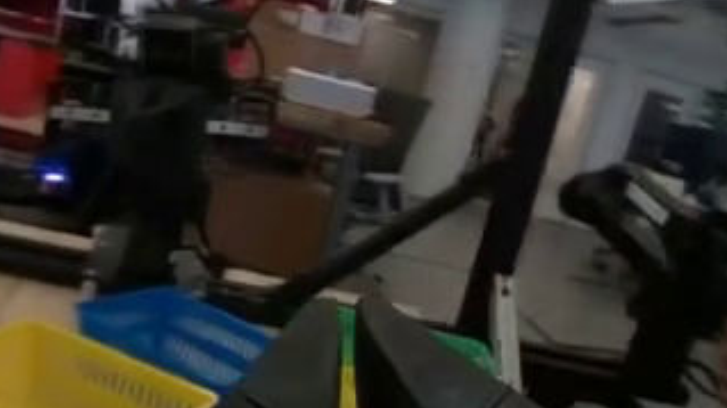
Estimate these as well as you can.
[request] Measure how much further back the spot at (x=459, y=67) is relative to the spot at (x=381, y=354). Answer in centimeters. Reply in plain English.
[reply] Looks like 466cm.
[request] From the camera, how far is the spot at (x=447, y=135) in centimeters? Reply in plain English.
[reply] 476cm or so.
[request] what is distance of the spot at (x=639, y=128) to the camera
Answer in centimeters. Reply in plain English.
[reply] It's roughly 483cm from the lens.
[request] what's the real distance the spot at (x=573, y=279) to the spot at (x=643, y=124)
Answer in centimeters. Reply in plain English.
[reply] That's roughly 121cm.
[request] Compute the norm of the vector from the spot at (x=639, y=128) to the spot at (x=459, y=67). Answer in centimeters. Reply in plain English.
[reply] That's roughly 119cm.
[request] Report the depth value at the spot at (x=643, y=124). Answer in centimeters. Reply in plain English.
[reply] The camera is 483cm from the spot at (x=643, y=124).
